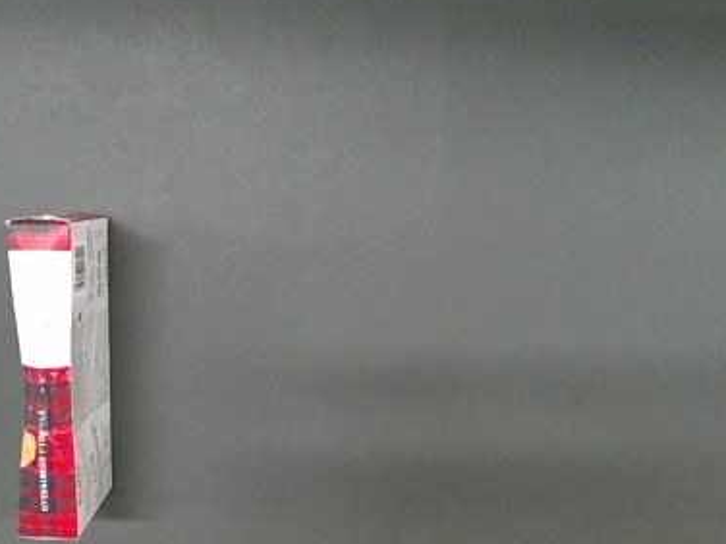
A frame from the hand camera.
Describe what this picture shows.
A slightly worn box with a red and black checked side and a pale printed side sits at the left edge of a plain, mostly empty dark grey surface.
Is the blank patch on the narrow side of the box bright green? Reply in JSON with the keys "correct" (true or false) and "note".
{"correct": false, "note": "The blank patch on the narrow side of the box is white, not bright green."}
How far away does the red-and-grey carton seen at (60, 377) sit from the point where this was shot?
43.5 centimetres.
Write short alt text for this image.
A red checked box at the left of an otherwise bare grey surface.
